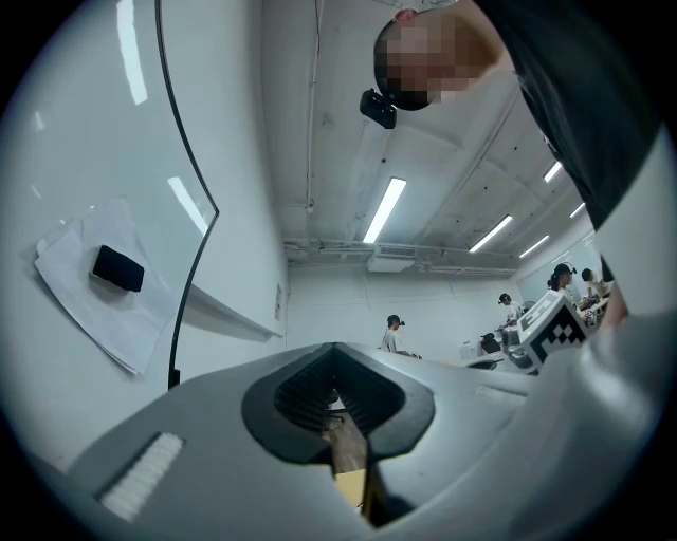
Q: please estimate depth for the spot at pixel column 276, row 240
A: About 2.43m.
Q: I want to know how far the spot at pixel column 326, row 243 is from the camera.
A: About 3.26m.
Q: What's the z-distance of the spot at pixel column 340, row 268 from the camera?
A: About 3.86m.
Q: Farther one, the spot at pixel column 350, row 262 or the spot at pixel column 248, row 287?
A: The spot at pixel column 350, row 262.
Q: Looking at this photo, what's the depth of the spot at pixel column 400, row 162?
A: About 2.09m.
Q: How far is the spot at pixel column 392, row 185 from me, looking through this camera?
A: About 1.80m.
Q: distance from the spot at pixel column 400, row 162 to the spot at pixel column 276, row 240?
A: About 2.30m.
